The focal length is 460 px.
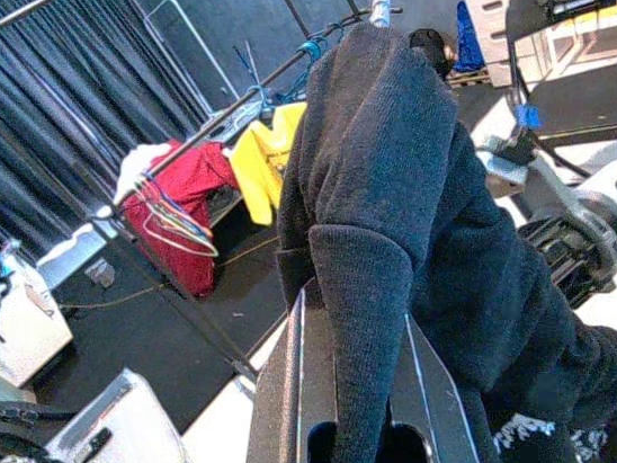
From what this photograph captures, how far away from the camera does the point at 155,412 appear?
1.15 meters

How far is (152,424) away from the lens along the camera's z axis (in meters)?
1.11

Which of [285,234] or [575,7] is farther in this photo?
[575,7]

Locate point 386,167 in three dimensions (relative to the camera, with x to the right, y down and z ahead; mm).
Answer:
(17, -14, 97)

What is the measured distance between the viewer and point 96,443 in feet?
3.67

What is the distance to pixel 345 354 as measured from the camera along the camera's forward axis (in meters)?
0.07

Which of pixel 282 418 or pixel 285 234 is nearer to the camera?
pixel 282 418

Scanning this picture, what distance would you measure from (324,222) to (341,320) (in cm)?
2.3

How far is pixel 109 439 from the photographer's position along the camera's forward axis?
111.9cm

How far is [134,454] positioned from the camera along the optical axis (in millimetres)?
1059

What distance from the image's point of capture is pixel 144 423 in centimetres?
112.1

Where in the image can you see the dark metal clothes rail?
(222,115)

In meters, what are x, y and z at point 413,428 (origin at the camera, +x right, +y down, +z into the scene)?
(0.015, 0.028, 0.065)

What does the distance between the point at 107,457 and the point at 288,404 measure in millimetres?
1231

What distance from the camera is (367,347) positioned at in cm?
6.9

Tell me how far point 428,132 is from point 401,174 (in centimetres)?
1.6

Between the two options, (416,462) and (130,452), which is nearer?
(416,462)
